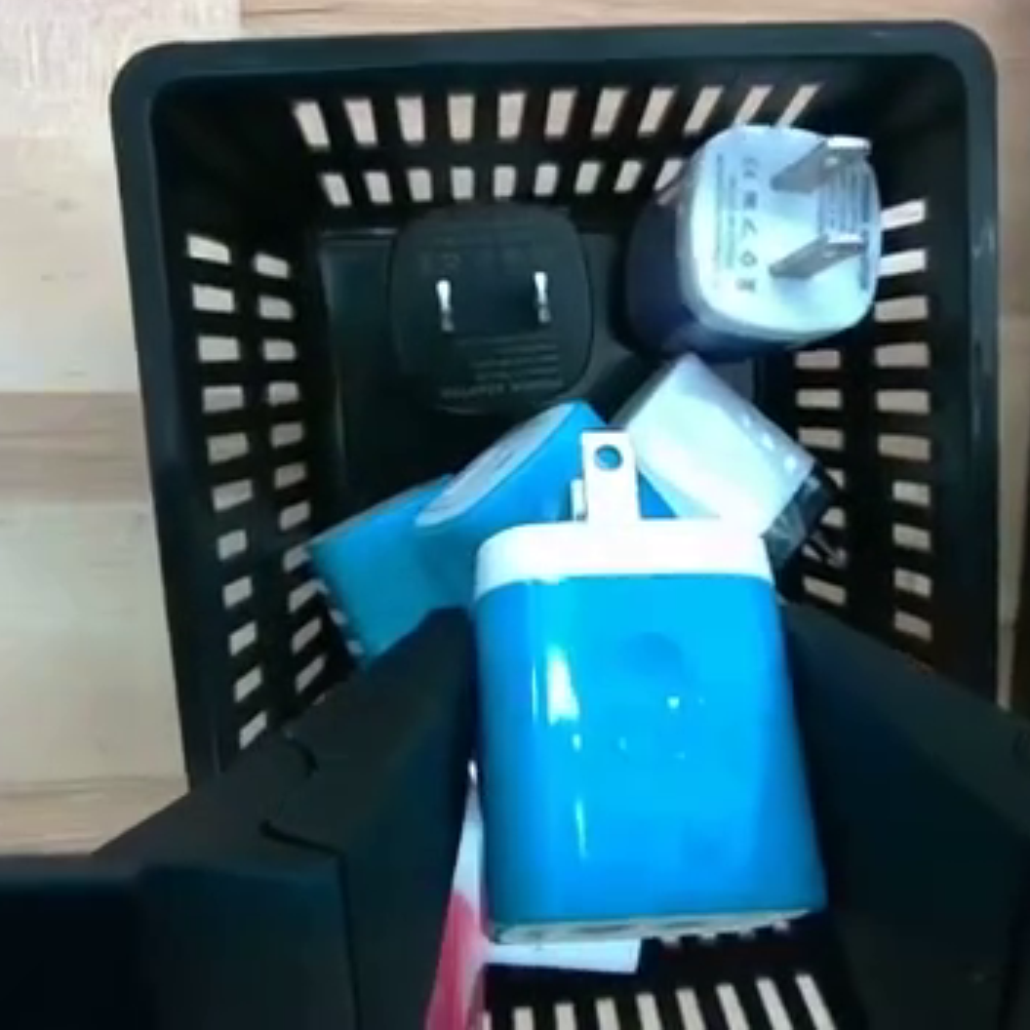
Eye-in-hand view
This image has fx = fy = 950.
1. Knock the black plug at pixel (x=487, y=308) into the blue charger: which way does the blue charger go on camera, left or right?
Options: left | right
right
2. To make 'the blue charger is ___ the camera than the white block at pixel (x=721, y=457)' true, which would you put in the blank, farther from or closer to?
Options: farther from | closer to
closer to
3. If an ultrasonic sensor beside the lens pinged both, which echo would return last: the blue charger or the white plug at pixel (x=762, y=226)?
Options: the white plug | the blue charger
the white plug
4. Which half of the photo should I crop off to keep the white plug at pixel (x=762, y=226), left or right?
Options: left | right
left
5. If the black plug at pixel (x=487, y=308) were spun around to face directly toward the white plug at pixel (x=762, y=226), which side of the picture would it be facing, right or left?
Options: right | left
right
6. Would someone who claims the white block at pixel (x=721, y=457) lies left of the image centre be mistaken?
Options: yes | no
yes
